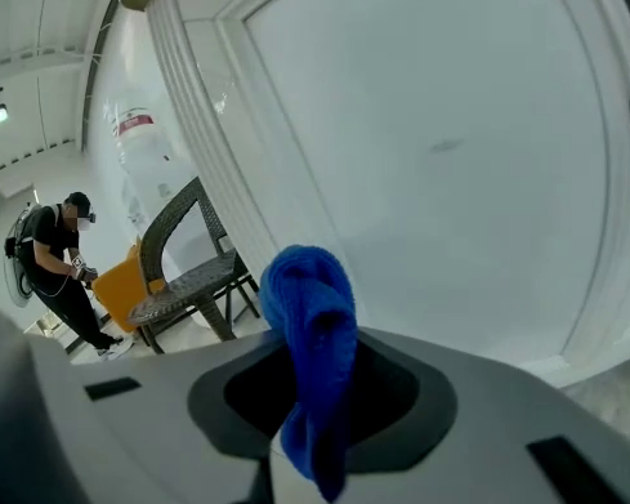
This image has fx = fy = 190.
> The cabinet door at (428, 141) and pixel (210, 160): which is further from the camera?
pixel (210, 160)
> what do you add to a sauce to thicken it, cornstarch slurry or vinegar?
Cornstarch slurry
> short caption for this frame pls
Gripper with blue cloth by white panel
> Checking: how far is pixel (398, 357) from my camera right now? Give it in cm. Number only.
6.6
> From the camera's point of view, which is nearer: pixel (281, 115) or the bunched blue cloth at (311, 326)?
bunched blue cloth at (311, 326)
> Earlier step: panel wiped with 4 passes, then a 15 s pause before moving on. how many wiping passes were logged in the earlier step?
4 passes were logged.
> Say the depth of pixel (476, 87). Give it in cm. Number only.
5.9
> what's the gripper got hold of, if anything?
A bunched blue cloth
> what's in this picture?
A gripper holds a bunched blue cloth near a large white panel, with a woven chair and a person in dark clothes and headgear off to the left.
